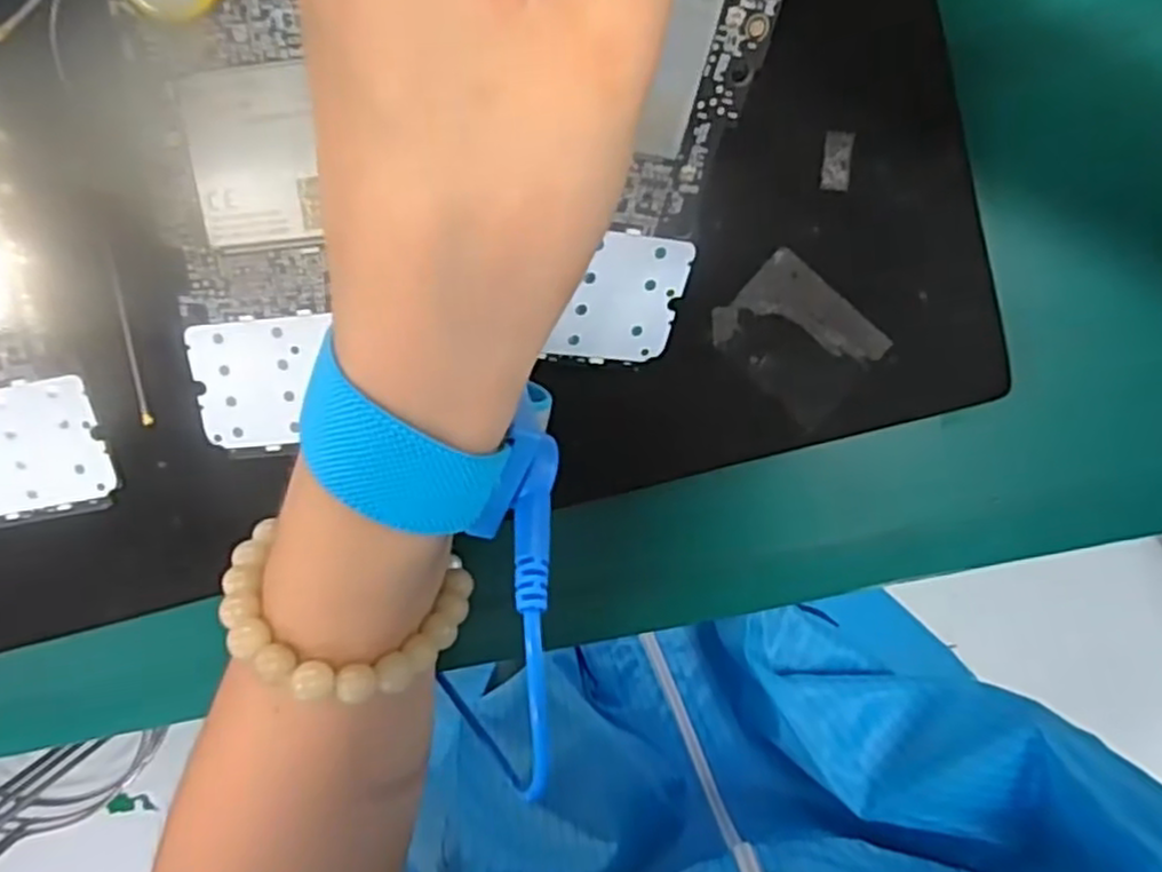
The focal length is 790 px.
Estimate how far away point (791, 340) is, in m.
0.206
